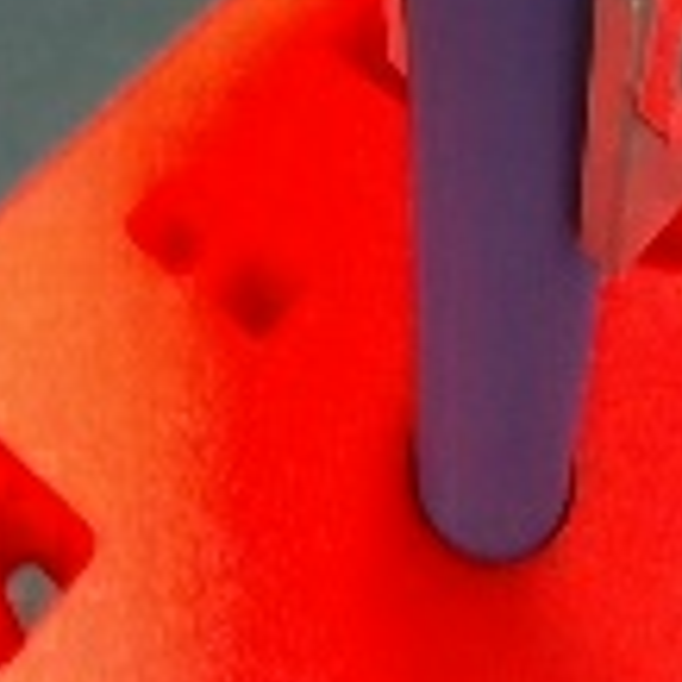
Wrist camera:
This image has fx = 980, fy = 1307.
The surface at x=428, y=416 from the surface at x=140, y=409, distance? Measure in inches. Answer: Around 2.6 inches
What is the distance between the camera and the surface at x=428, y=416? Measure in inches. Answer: Around 7.1 inches
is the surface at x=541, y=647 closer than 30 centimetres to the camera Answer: Yes
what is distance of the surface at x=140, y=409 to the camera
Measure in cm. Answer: Around 21.3 centimetres
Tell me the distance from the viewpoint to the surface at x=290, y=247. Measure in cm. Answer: Around 23.3 centimetres
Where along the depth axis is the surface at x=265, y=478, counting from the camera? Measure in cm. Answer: Around 20.4 centimetres
